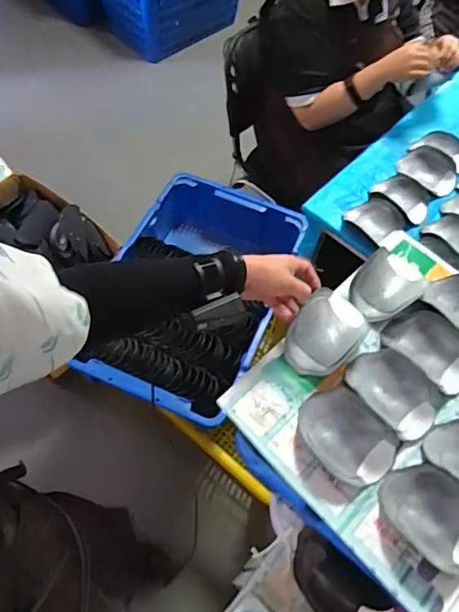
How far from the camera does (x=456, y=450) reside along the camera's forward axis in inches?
26.60

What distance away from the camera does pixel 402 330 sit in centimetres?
77.3

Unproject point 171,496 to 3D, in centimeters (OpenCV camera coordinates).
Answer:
(-19.0, 62.3, 155.6)

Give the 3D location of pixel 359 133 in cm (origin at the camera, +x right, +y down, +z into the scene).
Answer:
(41.0, -54.6, 150.5)

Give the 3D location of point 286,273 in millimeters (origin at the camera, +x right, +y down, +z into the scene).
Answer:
(80, -45, 670)

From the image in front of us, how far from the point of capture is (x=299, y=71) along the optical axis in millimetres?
1316

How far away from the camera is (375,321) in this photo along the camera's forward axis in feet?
2.563

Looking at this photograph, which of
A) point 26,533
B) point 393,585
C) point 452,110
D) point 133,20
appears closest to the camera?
point 26,533

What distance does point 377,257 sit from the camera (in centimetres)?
79.0

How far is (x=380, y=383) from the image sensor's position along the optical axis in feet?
2.382

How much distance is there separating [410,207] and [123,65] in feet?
6.813

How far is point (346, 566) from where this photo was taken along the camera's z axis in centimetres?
72.5

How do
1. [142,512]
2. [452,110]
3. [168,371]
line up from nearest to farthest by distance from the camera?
[168,371], [452,110], [142,512]

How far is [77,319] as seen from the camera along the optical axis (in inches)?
16.17

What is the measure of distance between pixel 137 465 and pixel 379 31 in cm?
148.4

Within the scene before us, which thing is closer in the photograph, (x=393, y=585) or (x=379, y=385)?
(x=393, y=585)

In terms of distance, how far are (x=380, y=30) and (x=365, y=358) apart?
3.306 feet

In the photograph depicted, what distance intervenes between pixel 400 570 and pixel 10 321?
565mm

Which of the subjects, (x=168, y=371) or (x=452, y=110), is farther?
(x=452, y=110)

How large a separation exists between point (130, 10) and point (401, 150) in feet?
6.029

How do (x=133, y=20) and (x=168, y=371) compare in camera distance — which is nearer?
(x=168, y=371)

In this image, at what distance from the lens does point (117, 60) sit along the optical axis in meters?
2.592

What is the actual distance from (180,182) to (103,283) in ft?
2.815
